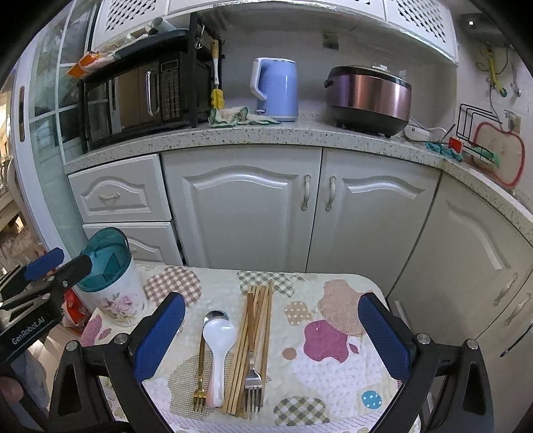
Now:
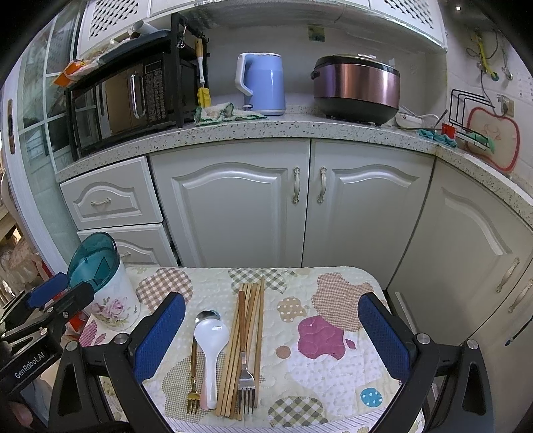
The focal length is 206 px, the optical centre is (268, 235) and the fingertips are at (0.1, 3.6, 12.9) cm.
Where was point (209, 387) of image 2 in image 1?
[217, 385]
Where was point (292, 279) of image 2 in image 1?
[300, 284]
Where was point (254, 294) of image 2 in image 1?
[262, 296]
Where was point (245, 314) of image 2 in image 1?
[254, 315]
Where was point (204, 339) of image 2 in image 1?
[212, 338]
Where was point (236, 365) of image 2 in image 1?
[243, 365]
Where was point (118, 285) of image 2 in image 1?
[128, 281]
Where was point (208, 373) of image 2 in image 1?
[215, 371]
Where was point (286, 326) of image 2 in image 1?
[292, 329]
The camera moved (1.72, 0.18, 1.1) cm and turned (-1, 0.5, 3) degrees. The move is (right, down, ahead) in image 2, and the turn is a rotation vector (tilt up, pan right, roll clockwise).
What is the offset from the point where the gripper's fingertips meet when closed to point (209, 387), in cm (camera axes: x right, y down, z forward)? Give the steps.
In image 1: (217, 385)
Lens distortion: too large to triangulate
Depth by eye ≈ 20.8 cm
Right of the camera ≈ -7.8 cm
Down from the camera ≈ 19.9 cm
From the fingertips = (right, down, depth) - fingertips = (-7.8, 19.9, 20.8) - (0.1, 3.6, 12.9) = (-7.9, 16.3, 7.9) cm
Would the fingertips close on that exact spot? no
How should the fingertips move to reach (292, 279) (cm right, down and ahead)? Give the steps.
In image 1: (300, 284)
Lens distortion: small
With the camera's turn undone = (300, 284) rotated by (1, -0.5, -3) degrees = (300, 278)
Disparity in x = 300 - 292 = 8 px, too small to triangulate
Depth by eye ≈ 37.9 cm
Right of the camera = (x - centre x) * depth / focal length = (292 - 268) * 37.9 / 206 = 4.4 cm
Down from the camera = (y - centre y) * depth / focal length = (279 - 235) * 37.9 / 206 = 8.1 cm
From the fingertips = (right, down, depth) - fingertips = (4.4, 8.1, 37.9) - (0.1, 3.6, 12.9) = (4.3, 4.5, 25.0) cm
Would the fingertips close on that exact spot? no
